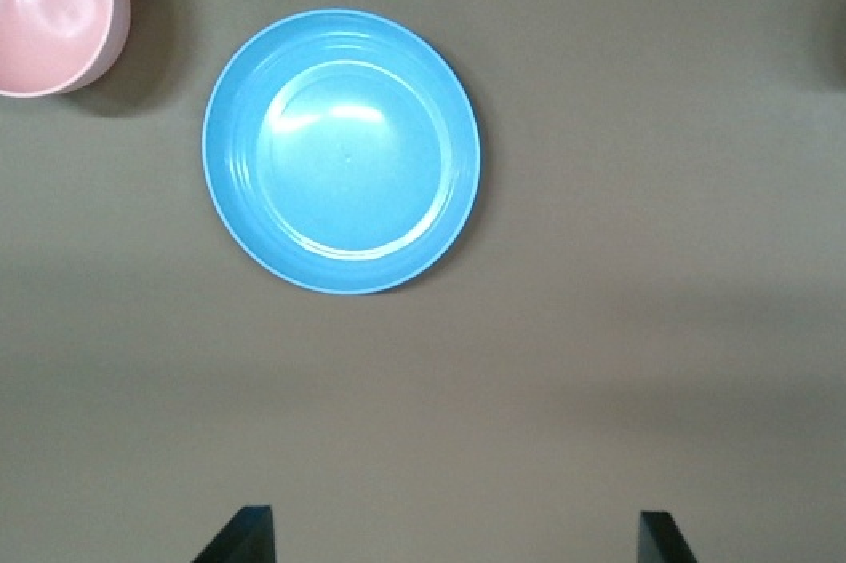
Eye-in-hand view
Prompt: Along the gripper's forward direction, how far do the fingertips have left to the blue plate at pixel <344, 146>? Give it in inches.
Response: about 12.2 inches

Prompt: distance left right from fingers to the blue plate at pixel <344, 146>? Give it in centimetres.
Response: left 10.3 centimetres

